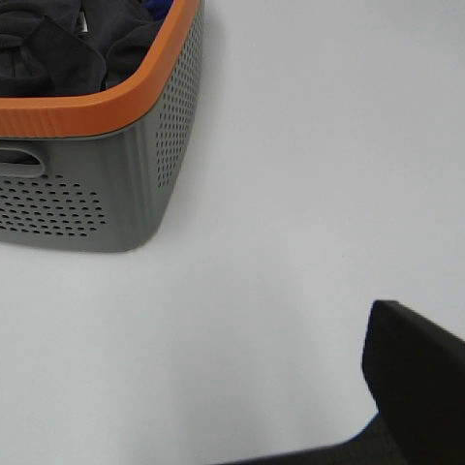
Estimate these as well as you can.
Q: How far forward along the gripper's pointing direction does the dark charcoal towel @ (39, 47) sit relative to the gripper's fingertips?
A: 15.4in
Q: lateral offset of the dark charcoal towel @ (39, 47) from the end effector's fingertips.
A: left: 5.0in
